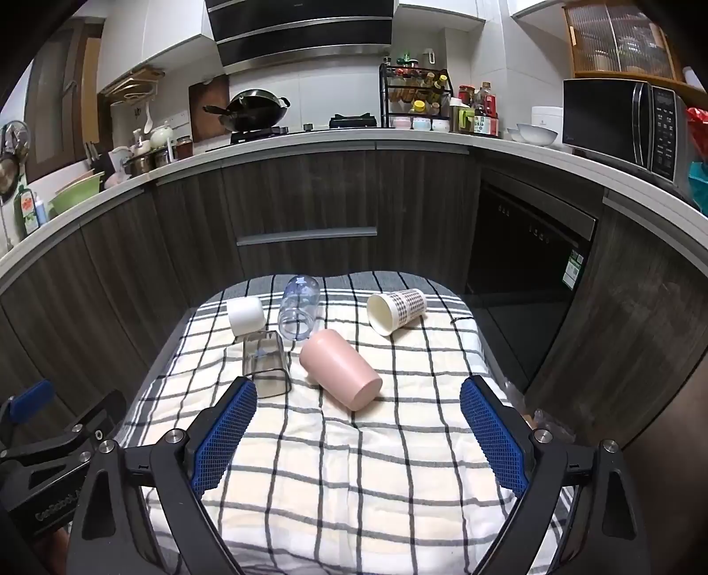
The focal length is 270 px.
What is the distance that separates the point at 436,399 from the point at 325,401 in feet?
0.52

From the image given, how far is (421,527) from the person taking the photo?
214 mm

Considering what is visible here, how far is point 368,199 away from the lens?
3.248ft

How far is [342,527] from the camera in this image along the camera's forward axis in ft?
0.72

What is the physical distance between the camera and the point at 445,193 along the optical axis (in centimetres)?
97.2

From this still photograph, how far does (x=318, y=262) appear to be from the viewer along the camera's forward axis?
3.743 ft

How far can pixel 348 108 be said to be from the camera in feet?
3.99

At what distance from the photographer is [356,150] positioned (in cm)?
87.6

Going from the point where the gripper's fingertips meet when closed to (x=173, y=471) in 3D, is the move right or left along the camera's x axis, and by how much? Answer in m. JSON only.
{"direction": "left", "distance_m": 0.052}

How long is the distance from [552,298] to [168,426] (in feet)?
2.78

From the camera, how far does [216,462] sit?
0.07 metres

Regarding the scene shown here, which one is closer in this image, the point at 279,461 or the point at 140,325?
the point at 279,461

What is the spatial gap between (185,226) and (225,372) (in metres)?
0.93

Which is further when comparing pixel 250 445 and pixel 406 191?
pixel 406 191

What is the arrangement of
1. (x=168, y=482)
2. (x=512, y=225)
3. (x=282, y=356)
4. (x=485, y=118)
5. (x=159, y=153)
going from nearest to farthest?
1. (x=168, y=482)
2. (x=282, y=356)
3. (x=512, y=225)
4. (x=485, y=118)
5. (x=159, y=153)

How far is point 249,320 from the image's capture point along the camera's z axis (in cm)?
46.2

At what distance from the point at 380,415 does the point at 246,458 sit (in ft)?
0.62

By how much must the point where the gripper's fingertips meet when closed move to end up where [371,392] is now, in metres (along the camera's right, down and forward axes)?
(0.016, 0.081, 0.217)

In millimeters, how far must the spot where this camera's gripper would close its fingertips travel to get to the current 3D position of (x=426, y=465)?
234

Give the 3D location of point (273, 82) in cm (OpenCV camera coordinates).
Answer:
(-47.4, -123.7, 109.1)

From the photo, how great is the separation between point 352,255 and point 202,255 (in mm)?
692

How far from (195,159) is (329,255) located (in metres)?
0.70

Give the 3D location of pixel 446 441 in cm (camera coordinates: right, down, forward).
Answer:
(11.3, 17.6, 30.4)

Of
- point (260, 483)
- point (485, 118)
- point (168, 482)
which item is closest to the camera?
point (168, 482)

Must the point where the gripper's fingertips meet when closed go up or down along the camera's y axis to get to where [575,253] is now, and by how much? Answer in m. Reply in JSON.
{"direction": "up", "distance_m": 0.148}

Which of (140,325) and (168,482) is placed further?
(140,325)

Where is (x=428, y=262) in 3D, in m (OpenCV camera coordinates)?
(0.305, -0.178, 1.150)
